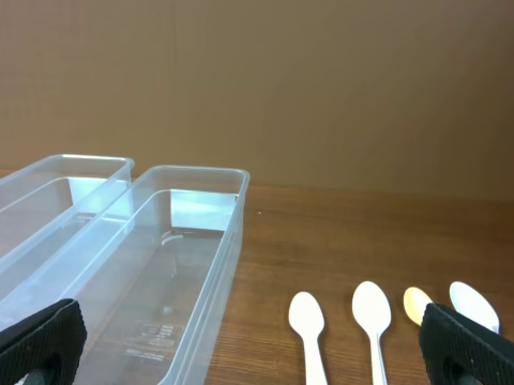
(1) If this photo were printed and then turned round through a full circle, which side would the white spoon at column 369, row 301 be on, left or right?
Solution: right
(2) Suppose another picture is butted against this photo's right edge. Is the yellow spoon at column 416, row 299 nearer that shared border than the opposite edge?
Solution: yes
